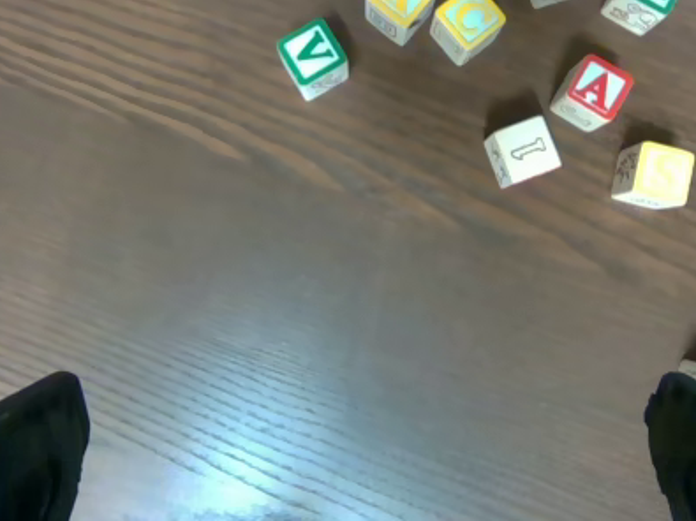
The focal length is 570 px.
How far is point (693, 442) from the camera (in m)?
0.084
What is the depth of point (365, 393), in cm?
33.1
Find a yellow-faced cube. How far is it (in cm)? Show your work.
Location: (652, 166)
Edges: (647, 206), (659, 145)
Apparent span = √((659 - 647)² + (206 - 145)²) = 62 px
True span ≈ 3.4 cm
Depth = focal length × true span / apparent span = 570 × 3.4 / 62 = 31.3 cm
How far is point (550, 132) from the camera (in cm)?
34.3
